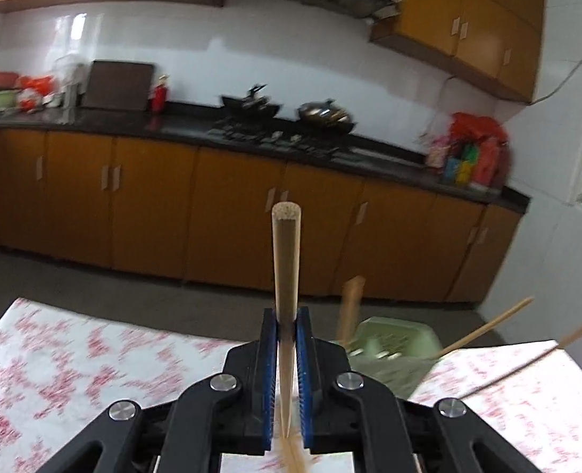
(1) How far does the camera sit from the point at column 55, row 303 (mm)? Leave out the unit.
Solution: 1179
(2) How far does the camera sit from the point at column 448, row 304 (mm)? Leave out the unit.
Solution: 2005
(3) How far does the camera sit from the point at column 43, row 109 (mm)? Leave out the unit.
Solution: 1377
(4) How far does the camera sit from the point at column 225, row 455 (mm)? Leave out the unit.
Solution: 295
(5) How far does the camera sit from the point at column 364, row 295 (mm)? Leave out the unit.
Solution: 1747
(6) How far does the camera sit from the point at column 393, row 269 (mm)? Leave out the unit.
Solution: 1700
